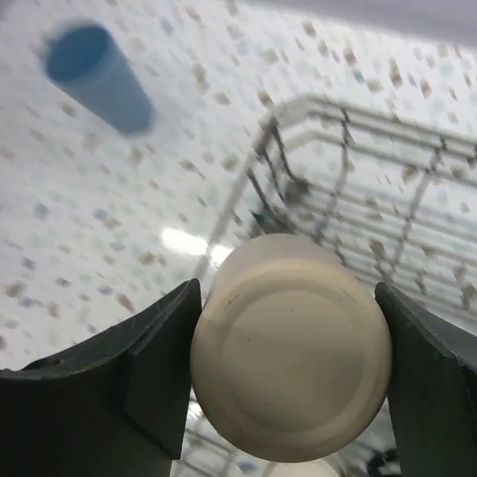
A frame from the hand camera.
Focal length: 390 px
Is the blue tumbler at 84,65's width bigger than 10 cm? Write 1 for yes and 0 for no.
0
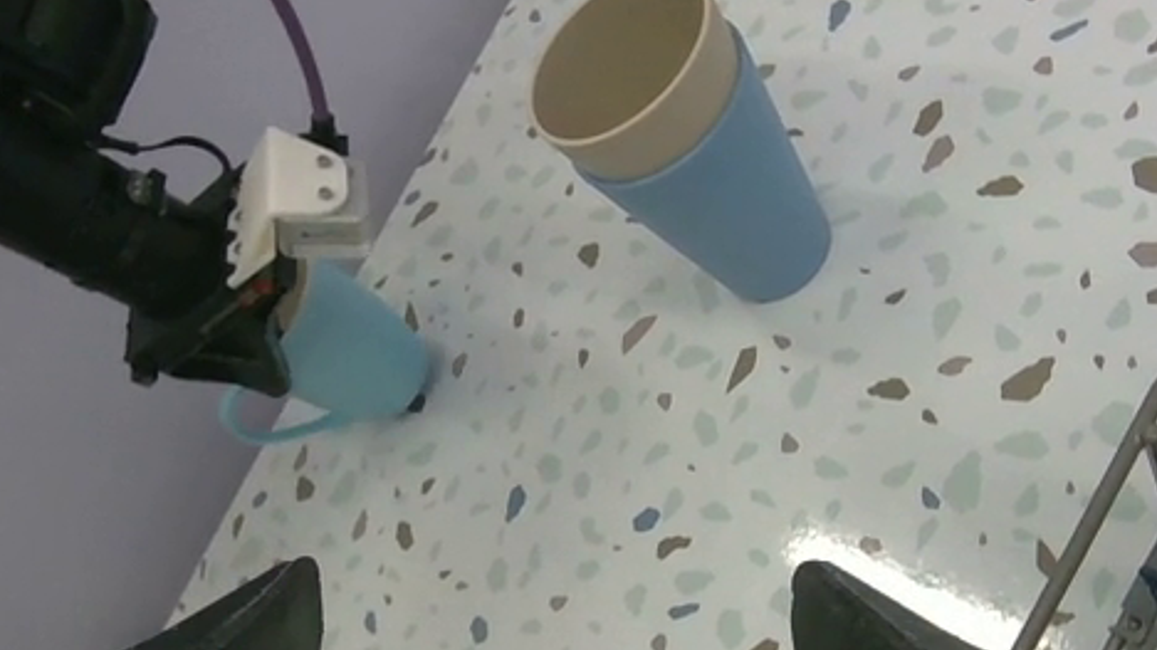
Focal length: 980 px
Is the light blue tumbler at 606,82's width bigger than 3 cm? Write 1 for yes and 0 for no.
1
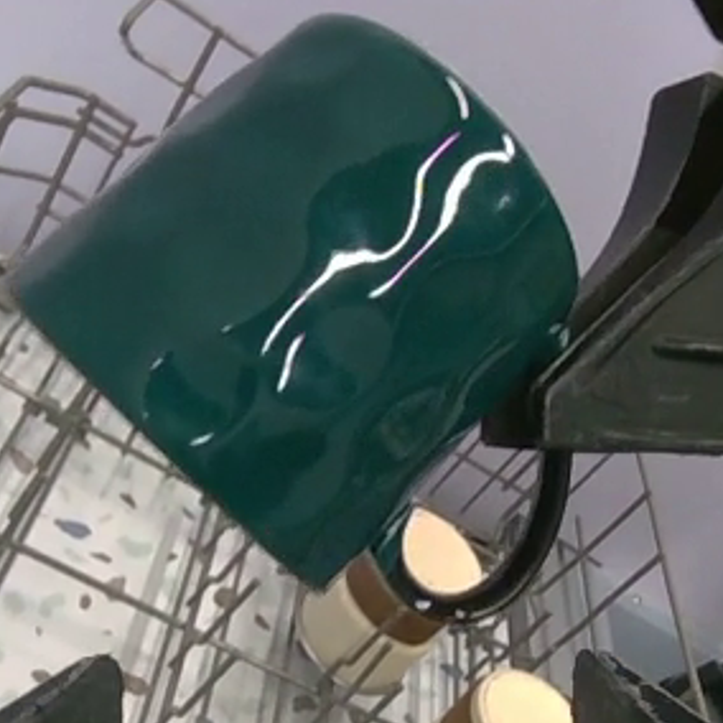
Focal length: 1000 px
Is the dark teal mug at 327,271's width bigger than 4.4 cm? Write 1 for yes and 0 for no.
1
